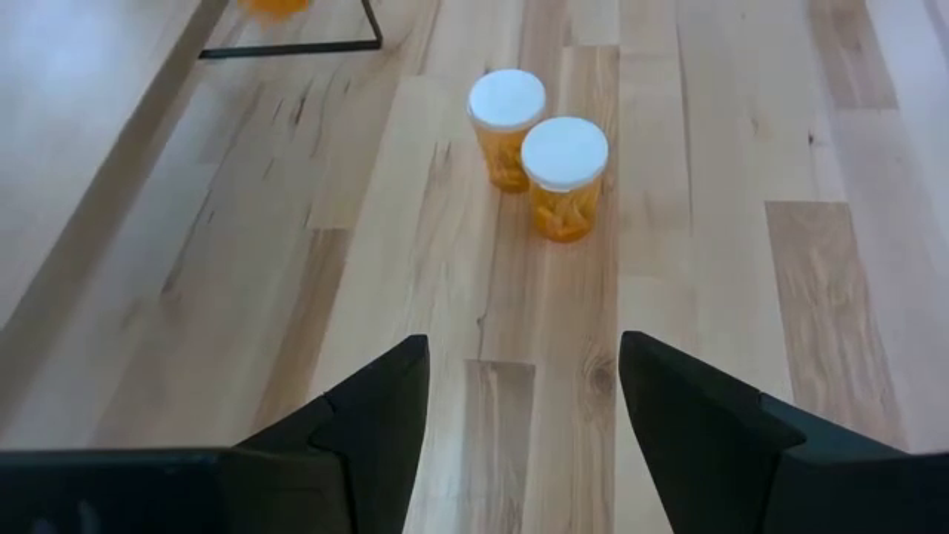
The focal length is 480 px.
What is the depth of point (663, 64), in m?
0.360
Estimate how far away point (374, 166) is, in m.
0.356
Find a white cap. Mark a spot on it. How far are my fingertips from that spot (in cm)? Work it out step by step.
Where the fingertips would meet: pixel (523, 357), depth: about 11.0 cm
White cap: pixel (565, 149), depth: about 25.3 cm
Ahead = object depth - fingertip depth = 25.3 - 11.0 = 14.3 cm
Right of the fingertips: about 3.5 cm
Down from the fingertips: about -8.5 cm
Distance = sqrt(ahead^2 + right^2 + down^2) = sqrt(14.3^2 + 3.5^2 + (-8.5)^2) = 17.0 cm
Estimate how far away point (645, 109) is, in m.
0.343
